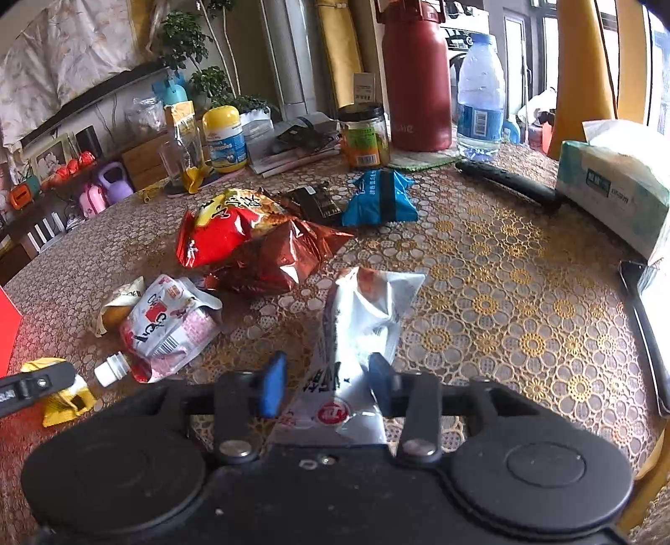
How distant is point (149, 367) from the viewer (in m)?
0.18

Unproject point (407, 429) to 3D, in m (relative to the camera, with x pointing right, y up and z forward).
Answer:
(0.017, -0.032, 0.064)

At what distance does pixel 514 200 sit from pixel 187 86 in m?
1.70

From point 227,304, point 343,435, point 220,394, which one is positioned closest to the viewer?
point 220,394

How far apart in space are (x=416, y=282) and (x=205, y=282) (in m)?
0.15

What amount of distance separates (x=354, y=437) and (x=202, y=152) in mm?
497

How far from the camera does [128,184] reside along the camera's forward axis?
4.355ft

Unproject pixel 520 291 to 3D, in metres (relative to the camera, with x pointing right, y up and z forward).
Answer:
(0.143, -0.004, 0.203)

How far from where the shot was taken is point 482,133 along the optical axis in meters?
0.35

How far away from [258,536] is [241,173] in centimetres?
50.0

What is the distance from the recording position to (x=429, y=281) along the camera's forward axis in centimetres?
22.7

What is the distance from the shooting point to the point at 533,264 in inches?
8.76

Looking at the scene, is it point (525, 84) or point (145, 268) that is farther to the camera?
point (525, 84)

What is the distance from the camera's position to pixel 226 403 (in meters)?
0.07

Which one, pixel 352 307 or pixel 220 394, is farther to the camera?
pixel 352 307

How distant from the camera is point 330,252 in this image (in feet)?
0.79

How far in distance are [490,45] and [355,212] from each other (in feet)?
1.02

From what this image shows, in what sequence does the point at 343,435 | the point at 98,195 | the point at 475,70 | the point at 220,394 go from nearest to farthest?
the point at 220,394
the point at 343,435
the point at 475,70
the point at 98,195

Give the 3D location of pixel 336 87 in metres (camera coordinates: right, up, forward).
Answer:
(0.033, 0.955, 1.287)

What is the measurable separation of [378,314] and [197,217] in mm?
181

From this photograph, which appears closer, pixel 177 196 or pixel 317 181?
pixel 317 181

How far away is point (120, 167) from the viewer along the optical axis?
1.26m

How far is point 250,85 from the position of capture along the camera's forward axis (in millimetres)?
1417
